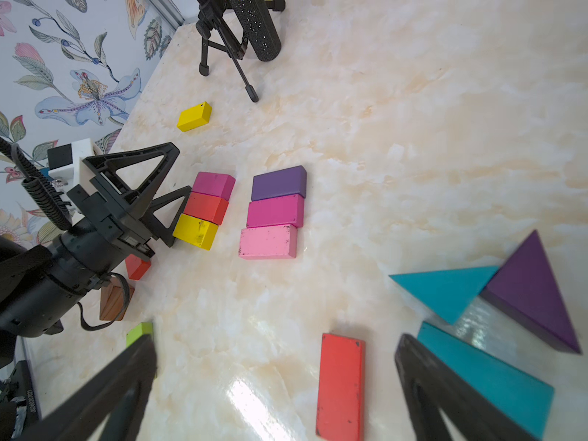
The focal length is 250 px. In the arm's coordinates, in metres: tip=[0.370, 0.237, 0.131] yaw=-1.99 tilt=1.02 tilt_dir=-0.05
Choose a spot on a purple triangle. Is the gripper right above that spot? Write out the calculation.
Purple triangle: at (533, 291)
Spot straight below the gripper: (348, 348)
Gap right in the picture ≈ 0.105 m
Gap up in the picture ≈ 0.027 m
Picture right, in the arm's axes = (cos(yaw), sin(yaw)) = (cos(-1.99), sin(-1.99)) = (-0.407, -0.913)
Picture up, in the arm's axes = (-sin(yaw), cos(yaw)) = (0.913, -0.407)
Move = gap right * picture right + gap up * picture up = 0.105 * (-0.407, -0.913) + 0.027 * (0.913, -0.407) = (-0.018, -0.107) m
New position = tip + move = (0.370, 0.237) + (-0.018, -0.107) = (0.352, 0.130) m
Length of the move = sqrt((-0.018)^2 + (-0.107)^2) = 0.109 m
Lined up (within 0.02 m)? 0.109 >= 0.02, so no
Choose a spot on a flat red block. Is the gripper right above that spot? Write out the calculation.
Flat red block: at (340, 384)
Spot straight below the gripper: (348, 348)
Gap right in the picture ≈ -0.008 m
Gap up in the picture ≈ -0.022 m
Picture right, in the arm's axes = (cos(yaw), sin(yaw)) = (cos(-1.99), sin(-1.99)) = (-0.407, -0.913)
Picture up, in the arm's axes = (-sin(yaw), cos(yaw)) = (0.913, -0.407)
Move = gap right * picture right + gap up * picture up = -0.008 * (-0.407, -0.913) + (-0.022) * (0.913, -0.407) = (-0.017, 0.016) m
New position = tip + move = (0.370, 0.237) + (-0.017, 0.016) = (0.353, 0.253) m
Length of the move = sqrt((-0.017)^2 + 0.016^2) = 0.023 m
Lined up (within 0.02 m)? 0.023 >= 0.02, so no
